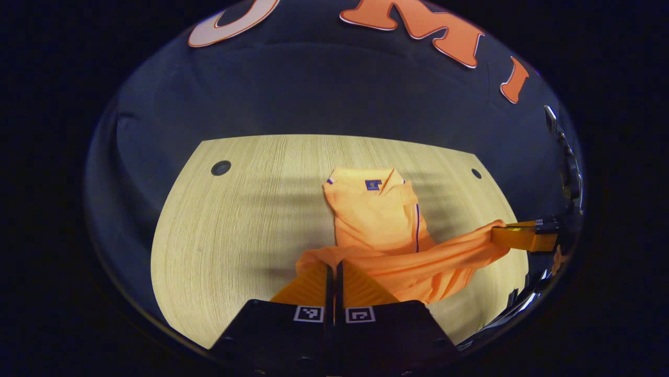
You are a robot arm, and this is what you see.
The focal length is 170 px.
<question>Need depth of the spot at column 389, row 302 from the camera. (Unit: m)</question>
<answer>~0.076 m</answer>
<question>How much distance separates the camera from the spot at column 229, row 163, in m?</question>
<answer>~0.387 m</answer>
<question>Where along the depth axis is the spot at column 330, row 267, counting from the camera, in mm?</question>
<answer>~129 mm</answer>
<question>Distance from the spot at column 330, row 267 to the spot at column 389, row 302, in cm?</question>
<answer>~6.4 cm</answer>
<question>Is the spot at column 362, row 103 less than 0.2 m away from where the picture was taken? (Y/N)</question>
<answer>N</answer>
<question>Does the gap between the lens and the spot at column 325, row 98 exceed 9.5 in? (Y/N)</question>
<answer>Y</answer>
